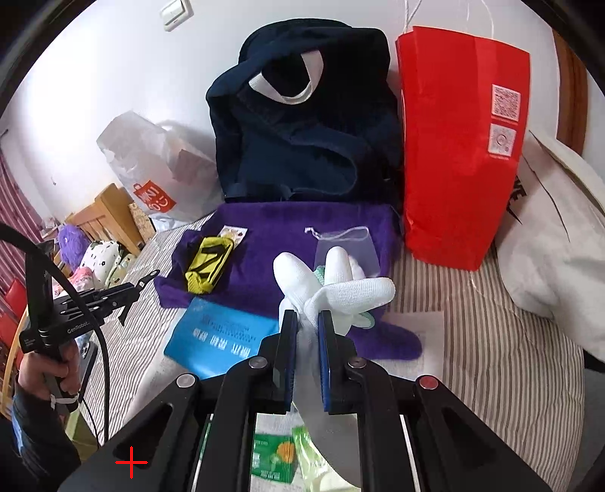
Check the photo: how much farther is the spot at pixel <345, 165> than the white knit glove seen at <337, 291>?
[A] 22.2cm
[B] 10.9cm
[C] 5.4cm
[A] 22.2cm

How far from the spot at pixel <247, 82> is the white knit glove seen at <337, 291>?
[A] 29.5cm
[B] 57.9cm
[A] 29.5cm

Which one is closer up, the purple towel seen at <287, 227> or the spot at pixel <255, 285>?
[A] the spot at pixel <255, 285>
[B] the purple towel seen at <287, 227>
[A] the spot at pixel <255, 285>

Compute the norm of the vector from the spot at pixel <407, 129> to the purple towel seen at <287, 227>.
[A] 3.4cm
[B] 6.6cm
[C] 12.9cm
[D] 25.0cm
[D] 25.0cm

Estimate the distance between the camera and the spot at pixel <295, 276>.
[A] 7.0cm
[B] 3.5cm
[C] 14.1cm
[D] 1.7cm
[C] 14.1cm

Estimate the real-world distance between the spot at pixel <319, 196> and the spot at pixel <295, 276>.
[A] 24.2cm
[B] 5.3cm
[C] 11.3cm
[A] 24.2cm

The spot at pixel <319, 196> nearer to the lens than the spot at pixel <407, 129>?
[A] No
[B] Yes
[A] No

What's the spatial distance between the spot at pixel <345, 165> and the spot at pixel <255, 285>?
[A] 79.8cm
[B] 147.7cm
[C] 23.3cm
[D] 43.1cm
[C] 23.3cm

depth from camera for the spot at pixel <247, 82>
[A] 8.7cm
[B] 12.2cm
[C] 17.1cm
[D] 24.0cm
[D] 24.0cm

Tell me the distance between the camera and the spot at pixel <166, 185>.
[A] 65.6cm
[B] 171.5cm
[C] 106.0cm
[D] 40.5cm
[D] 40.5cm

